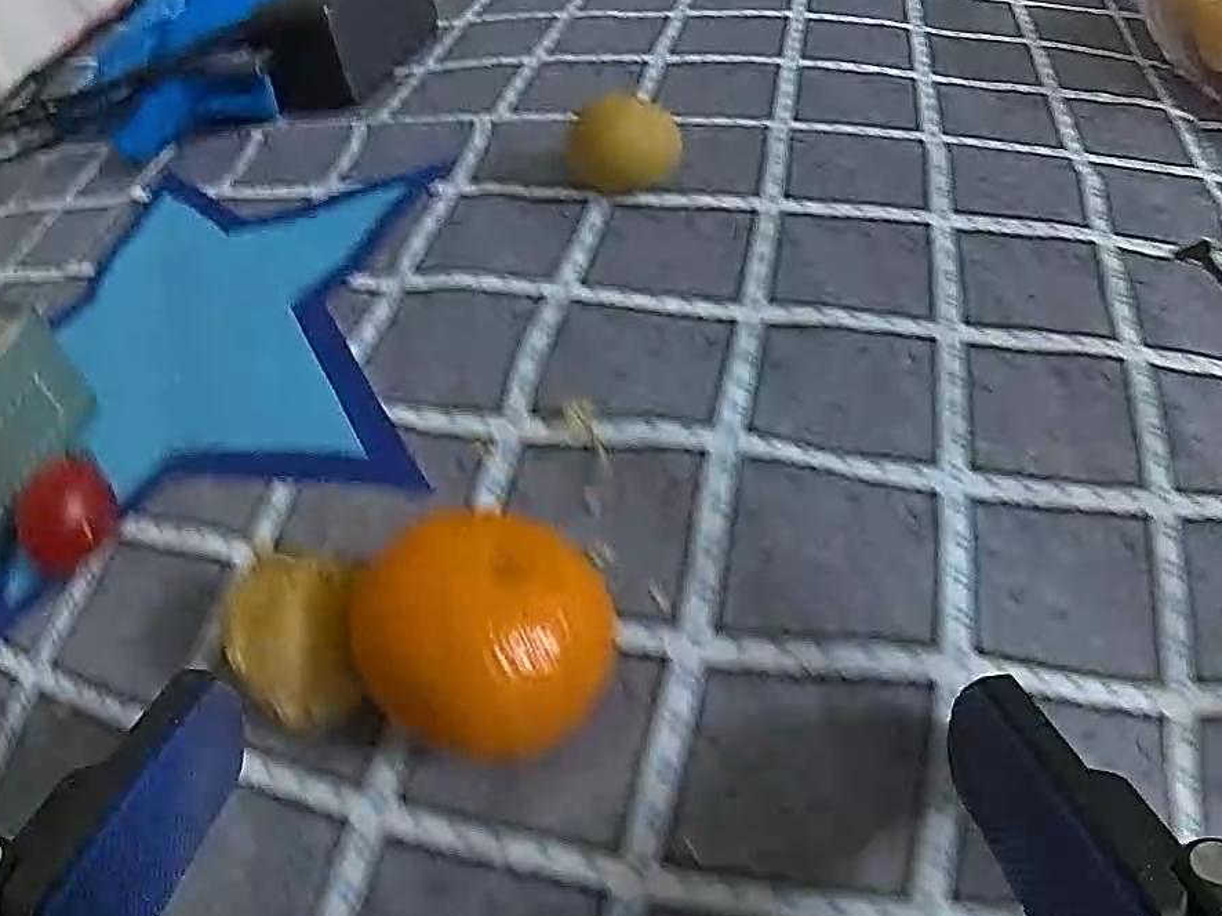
How far away does the red fruit located at (x=65, y=508) sit from the point where this was shot?
(A) 0.147 m (B) 0.097 m (C) 0.225 m (D) 0.063 m
A
How far away does the yellow fruit located at (x=624, y=146) sit from the point where this was shot?
(A) 0.117 m (B) 0.193 m (C) 0.321 m
B
Tell me if the yellow fruit located at (x=624, y=146) would slide into a 0.01 m opening without touching the sides.
(A) Yes (B) No
B
